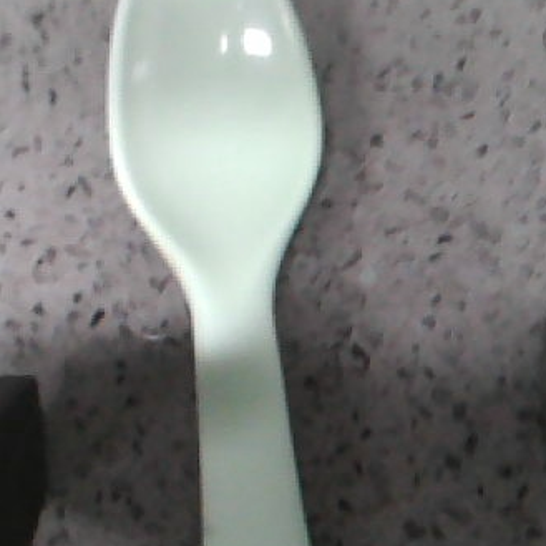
How far in front of the end effector tip, along its axis, is the small pale mint-green plastic spoon (cm)? Digits only.
2.7
Up or down relative to the camera picture to get the arm pointing at the small pale mint-green plastic spoon?
up
How far does the small pale mint-green plastic spoon sit to either side of the jaws (cm)? Digits only. Use signs: + is right.
-1.4
